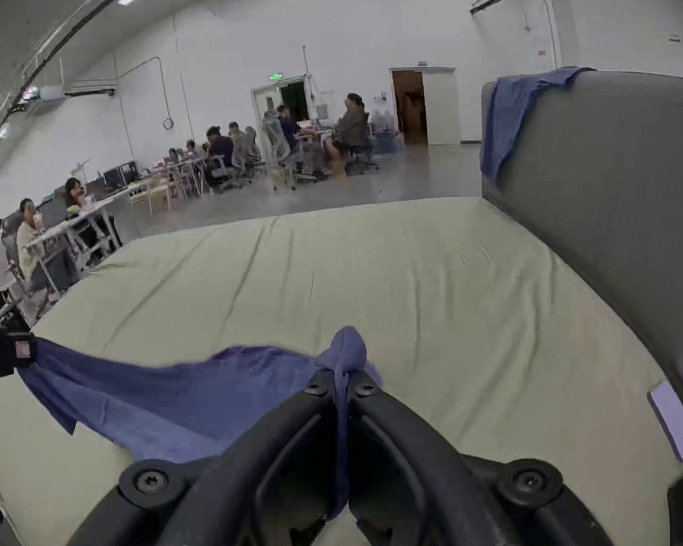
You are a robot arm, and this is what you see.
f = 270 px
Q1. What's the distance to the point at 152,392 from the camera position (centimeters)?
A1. 39.0cm.

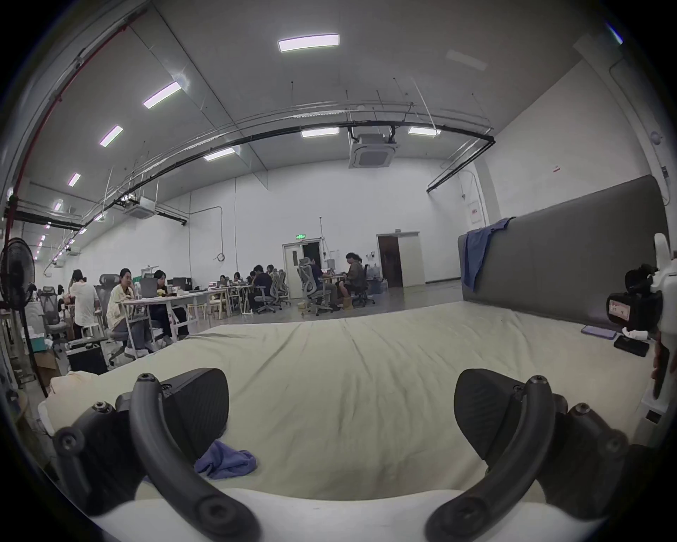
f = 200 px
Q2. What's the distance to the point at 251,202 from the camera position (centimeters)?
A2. 729.4cm.

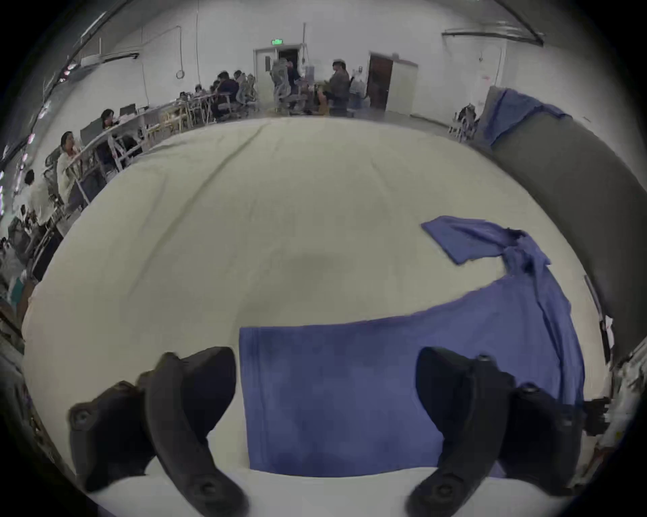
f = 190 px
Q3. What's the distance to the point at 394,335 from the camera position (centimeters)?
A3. 16.8cm.

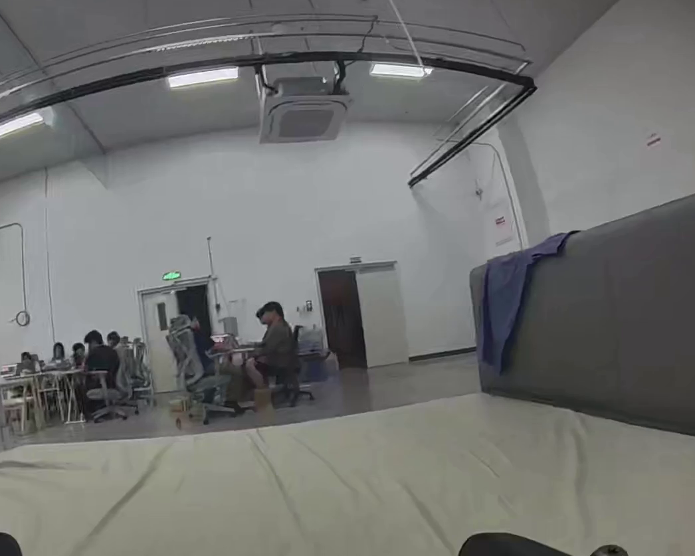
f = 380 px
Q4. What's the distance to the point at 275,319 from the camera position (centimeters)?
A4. 464.6cm.

